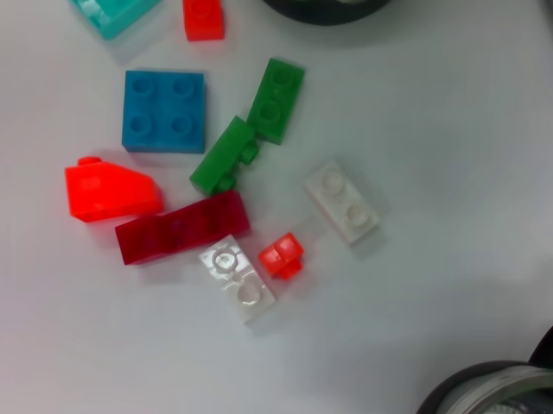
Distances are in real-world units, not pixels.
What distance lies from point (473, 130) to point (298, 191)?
0.08 m

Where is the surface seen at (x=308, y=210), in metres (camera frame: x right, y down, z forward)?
(0.011, 0.000, 0.212)

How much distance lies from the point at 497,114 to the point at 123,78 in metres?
0.16

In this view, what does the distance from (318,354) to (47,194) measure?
12.4 centimetres

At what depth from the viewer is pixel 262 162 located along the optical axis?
0.21 m

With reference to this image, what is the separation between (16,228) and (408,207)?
15.6 centimetres

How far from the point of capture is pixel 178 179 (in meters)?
0.21

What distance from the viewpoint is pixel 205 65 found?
22.3 cm

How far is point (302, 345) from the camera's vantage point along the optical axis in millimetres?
202

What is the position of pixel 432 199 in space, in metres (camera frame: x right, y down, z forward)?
(0.061, -0.004, 0.214)

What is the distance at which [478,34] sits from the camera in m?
0.23

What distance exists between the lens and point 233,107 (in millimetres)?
220

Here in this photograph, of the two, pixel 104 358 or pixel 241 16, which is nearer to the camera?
pixel 104 358

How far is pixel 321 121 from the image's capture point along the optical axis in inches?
8.64

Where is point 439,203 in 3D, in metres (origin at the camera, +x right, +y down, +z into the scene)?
(0.064, -0.003, 0.214)

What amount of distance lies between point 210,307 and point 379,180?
0.280 feet

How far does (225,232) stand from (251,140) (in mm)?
38

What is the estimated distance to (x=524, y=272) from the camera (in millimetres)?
209

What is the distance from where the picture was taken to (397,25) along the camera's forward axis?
22.8 cm
